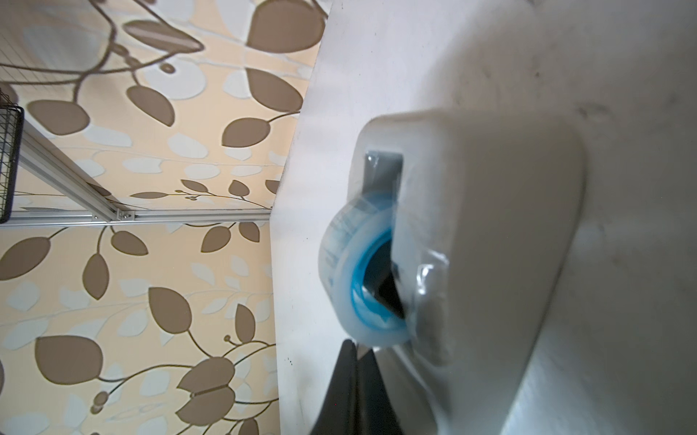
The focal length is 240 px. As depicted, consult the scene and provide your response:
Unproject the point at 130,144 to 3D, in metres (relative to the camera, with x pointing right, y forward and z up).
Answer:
(-0.417, 0.447, 0.116)

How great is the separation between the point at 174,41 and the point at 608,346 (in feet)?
1.421

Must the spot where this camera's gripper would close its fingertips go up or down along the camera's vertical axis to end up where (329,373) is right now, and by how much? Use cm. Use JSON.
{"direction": "down", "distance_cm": 11.9}

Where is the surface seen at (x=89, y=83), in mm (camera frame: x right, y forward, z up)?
(-359, 328, 161)

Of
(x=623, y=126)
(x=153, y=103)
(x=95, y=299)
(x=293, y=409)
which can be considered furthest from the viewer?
(x=95, y=299)

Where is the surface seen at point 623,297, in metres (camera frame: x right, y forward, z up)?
(0.067, 0.061, -0.020)

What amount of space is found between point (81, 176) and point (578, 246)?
0.786 m

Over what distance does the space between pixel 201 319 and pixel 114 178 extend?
16.36 inches

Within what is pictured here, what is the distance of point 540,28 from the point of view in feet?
0.252

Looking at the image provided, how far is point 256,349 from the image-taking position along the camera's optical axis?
29.51 inches

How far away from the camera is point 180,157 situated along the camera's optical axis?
1.667 ft

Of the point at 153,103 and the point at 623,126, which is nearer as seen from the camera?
the point at 623,126

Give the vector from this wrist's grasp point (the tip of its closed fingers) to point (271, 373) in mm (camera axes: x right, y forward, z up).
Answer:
(-260, 653, -417)

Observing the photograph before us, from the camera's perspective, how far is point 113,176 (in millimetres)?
529

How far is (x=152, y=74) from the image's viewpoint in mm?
329

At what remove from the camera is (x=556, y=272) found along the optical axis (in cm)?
7.1

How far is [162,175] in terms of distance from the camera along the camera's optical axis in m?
0.559

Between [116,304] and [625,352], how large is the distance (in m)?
0.945

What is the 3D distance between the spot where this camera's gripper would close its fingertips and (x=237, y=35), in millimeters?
360

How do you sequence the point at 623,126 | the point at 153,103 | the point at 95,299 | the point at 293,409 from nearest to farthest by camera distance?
the point at 623,126
the point at 153,103
the point at 293,409
the point at 95,299

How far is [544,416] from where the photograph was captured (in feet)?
0.253

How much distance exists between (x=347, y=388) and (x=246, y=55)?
1.255 ft

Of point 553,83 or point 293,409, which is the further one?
point 293,409

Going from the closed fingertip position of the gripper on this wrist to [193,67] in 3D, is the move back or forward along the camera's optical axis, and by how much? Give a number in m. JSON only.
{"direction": "forward", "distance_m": 0.236}

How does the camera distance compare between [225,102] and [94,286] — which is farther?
[94,286]

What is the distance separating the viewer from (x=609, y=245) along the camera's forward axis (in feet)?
0.206

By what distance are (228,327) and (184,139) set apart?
541 mm
